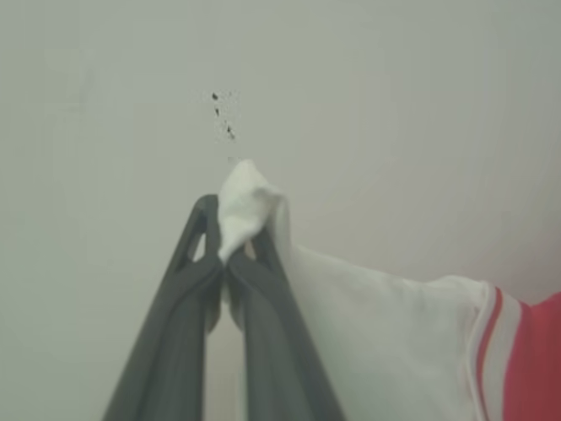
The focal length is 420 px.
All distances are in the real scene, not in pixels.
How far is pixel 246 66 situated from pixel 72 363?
0.248 metres

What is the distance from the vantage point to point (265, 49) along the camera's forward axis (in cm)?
31.0

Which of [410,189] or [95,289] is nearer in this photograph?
[95,289]

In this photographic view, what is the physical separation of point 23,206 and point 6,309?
0.072 m

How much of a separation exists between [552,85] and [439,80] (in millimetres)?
136

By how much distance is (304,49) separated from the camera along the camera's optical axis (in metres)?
0.318

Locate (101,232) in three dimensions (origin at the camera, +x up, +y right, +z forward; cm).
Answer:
(-1.6, -12.6, 28.3)

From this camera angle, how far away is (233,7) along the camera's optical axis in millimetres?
309

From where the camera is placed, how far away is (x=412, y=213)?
1.128ft

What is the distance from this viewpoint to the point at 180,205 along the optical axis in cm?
29.3

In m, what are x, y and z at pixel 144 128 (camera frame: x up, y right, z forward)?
(0.060, -0.099, 0.291)

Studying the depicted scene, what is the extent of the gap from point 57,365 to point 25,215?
0.107m

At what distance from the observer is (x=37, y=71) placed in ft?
0.907

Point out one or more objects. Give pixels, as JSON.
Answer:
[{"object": "white sleeve", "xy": [377, 342]}]

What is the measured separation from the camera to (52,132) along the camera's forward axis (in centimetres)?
27.7

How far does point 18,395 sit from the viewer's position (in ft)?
0.896

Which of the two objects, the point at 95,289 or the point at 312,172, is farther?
the point at 312,172

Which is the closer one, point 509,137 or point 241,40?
point 241,40
